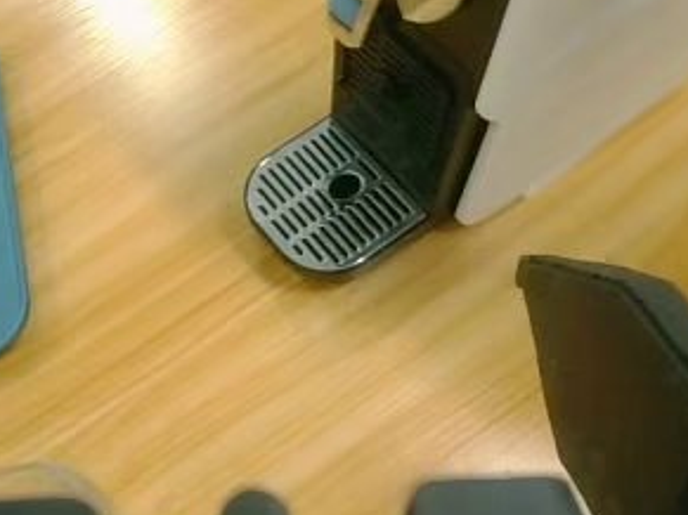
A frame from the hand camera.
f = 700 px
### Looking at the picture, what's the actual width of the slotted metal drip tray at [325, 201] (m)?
approximately 0.084 meters

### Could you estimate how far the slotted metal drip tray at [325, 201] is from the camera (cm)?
approximately 37.8 centimeters

